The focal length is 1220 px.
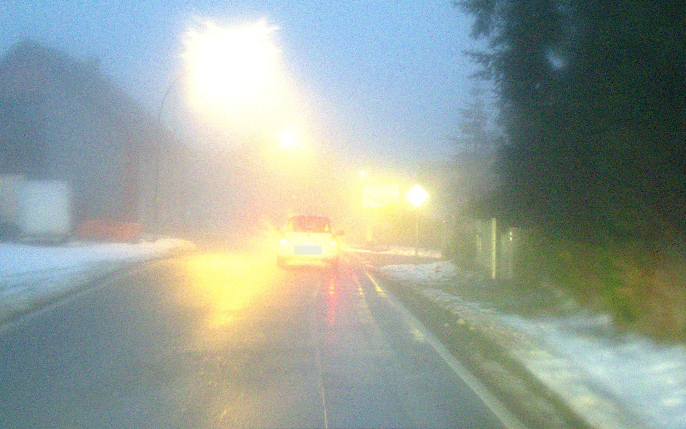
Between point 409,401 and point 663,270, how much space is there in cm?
2071

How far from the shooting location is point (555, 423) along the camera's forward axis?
8.46 m

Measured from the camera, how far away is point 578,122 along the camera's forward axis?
1546cm

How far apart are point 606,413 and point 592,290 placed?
6601mm

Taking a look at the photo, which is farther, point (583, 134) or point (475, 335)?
point (583, 134)

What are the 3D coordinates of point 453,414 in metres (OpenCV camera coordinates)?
(0.79, 1.42, 8.54)

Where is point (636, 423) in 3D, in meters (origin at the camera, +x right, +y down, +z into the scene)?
(1.91, 1.37, 7.90)

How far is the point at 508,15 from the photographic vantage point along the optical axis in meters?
19.7

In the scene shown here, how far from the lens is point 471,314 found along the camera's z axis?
16382 millimetres

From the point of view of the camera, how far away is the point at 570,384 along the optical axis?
9.72m

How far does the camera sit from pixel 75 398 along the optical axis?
9.08m

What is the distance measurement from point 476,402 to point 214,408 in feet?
6.62

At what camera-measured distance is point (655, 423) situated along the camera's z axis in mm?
8043

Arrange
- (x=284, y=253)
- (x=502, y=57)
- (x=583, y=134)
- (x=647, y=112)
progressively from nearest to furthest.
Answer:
1. (x=647, y=112)
2. (x=583, y=134)
3. (x=502, y=57)
4. (x=284, y=253)

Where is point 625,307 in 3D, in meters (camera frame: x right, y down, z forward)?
(2.97, 1.00, 12.76)

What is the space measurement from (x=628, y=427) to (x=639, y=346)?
393 cm

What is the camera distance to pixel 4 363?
1082 cm

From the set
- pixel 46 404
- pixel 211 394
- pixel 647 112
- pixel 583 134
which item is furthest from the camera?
pixel 583 134

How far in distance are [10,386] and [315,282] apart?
21.0m

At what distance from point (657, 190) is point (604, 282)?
10.1 feet

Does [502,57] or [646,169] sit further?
[502,57]

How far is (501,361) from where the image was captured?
37.7 ft
